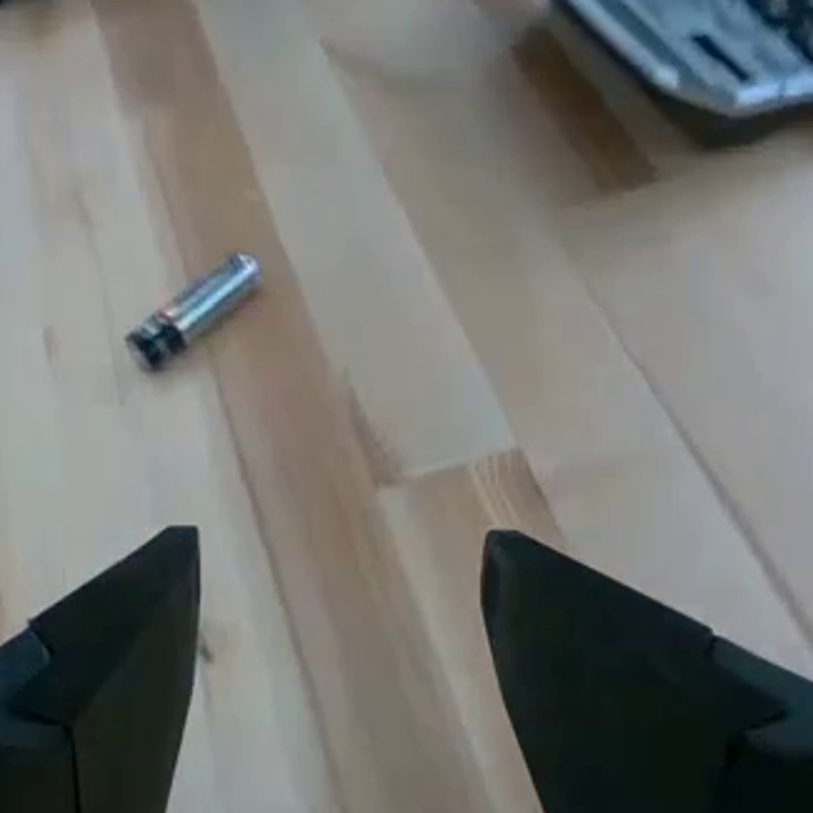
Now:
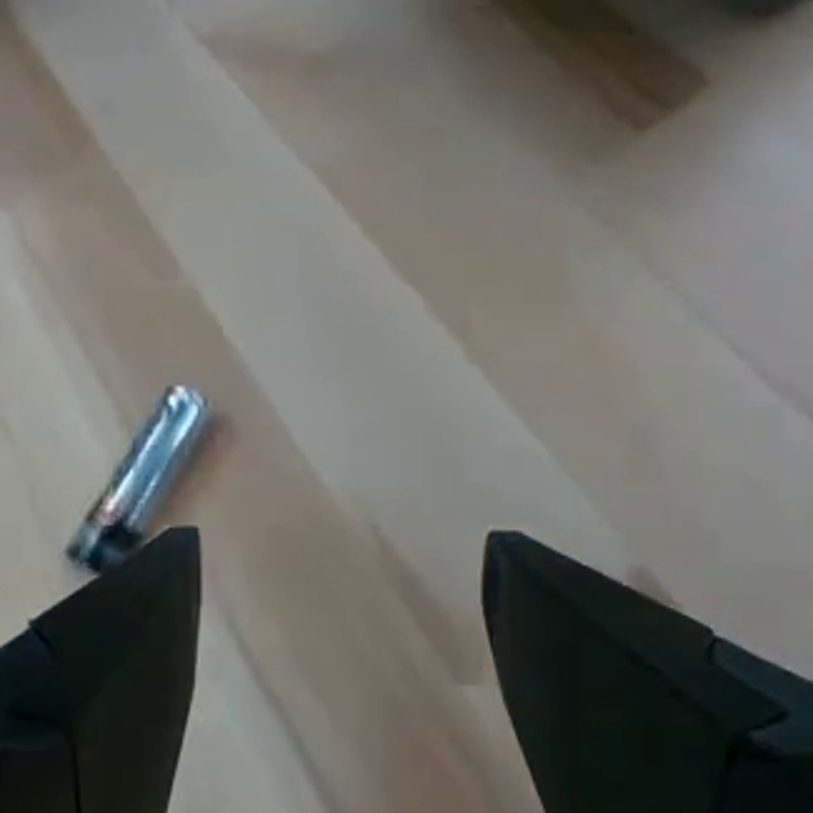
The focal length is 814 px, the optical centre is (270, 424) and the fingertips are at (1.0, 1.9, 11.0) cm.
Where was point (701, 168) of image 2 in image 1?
[637, 231]
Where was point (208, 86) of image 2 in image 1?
[317, 77]
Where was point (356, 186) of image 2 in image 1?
[403, 172]
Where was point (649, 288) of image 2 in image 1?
[584, 303]
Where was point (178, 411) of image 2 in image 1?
[238, 266]
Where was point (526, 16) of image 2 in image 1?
[551, 98]
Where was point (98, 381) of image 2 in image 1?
[177, 240]
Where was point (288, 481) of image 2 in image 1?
[297, 338]
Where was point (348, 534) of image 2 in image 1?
[329, 384]
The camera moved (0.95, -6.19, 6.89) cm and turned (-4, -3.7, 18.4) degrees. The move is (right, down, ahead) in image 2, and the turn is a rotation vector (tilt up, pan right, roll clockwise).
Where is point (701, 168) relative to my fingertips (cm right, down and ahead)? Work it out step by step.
Match in image 1: (637, 231)
Lens distortion: small
Without the rotation = (637, 231) rotated by (4, 3.7, -18.4) degrees = (617, 43)
Shift in y = 43 - 168 = -125 px
Pixels from centre = 43 - 424 = -381 px
Depth = (focal length * move down - pixels from centre * move ahead) / shift = (814 * (-6.19) - (-381) * 6.89) / (-125) = (-5038.66 - (-2625.09)) / (-125) = -2413.57 / (-125) = 19.3 cm
Right of the camera = (x - centre x) * depth / focal length = (701 - 270) * 19.3 / 814 = 10.2 cm
Down from the camera = (y - centre y) * depth / focal length = (168 - 424) * 19.3 / 814 = -6.1 cm
From the fingertips = (right, down, depth) - fingertips = (10.2, -6.1, 19.3) - (1.0, 1.9, 11.0) = (9.2, -8.0, 8.3) cm
Between the fingers? no
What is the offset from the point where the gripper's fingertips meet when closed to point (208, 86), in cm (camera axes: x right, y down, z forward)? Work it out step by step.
Match in image 1: (317, 77)
Lens distortion: small
Without the rotation = (317, 77) rotated by (4, 3.7, -18.4) degrees = (246, 3)
Shift in y = 3 - 86 = -83 px
Pixels from centre = 3 - 424 = -421 px
Depth = (focal length * move down - pixels from centre * move ahead) / shift = (814 * (-6.19) - (-421) * 6.89) / (-83) = (-5038.66 - (-2900.69)) / (-83) = -2137.97 / (-83) = 25.8 cm
Right of the camera = (x - centre x) * depth / focal length = (208 - 270) * 25.8 / 814 = -2.0 cm
Down from the camera = (y - centre y) * depth / focal length = (86 - 424) * 25.8 / 814 = -10.7 cm
From the fingertips = (right, down, depth) - fingertips = (-2.0, -10.7, 25.8) - (1.0, 1.9, 11.0) = (-3.0, -12.6, 14.8) cm
Between the fingers? no
